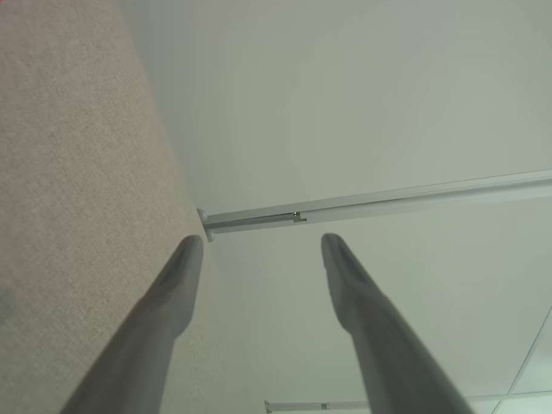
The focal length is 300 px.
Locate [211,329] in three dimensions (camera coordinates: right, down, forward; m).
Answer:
(-0.080, 0.153, 0.358)

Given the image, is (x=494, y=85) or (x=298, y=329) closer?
(x=494, y=85)

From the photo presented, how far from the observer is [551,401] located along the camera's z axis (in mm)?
1078

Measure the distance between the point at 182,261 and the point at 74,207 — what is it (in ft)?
0.383

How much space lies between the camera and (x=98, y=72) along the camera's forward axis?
0.217 m

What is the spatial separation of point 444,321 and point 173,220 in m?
0.955

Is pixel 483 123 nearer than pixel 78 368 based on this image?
No

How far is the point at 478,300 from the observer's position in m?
0.872

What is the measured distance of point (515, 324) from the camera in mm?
911

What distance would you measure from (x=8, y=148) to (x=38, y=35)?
0.255 feet

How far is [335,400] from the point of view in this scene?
1.236 meters

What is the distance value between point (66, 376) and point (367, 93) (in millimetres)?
647

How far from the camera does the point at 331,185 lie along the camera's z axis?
73.3 cm

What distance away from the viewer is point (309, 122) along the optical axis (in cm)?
65.7

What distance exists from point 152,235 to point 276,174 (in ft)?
1.633

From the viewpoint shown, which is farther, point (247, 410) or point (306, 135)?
point (306, 135)

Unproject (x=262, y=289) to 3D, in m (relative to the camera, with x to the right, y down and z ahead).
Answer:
(-0.045, 0.262, 0.927)

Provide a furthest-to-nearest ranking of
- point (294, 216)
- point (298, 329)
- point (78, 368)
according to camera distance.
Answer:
point (298, 329)
point (294, 216)
point (78, 368)

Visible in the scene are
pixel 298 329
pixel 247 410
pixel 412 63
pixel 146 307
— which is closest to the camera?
pixel 146 307

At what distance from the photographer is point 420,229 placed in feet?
2.522

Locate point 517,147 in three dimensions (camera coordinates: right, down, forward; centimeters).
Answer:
(52.3, -13.0, 64.8)

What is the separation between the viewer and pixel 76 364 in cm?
14.8

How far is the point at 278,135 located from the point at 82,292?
565 millimetres
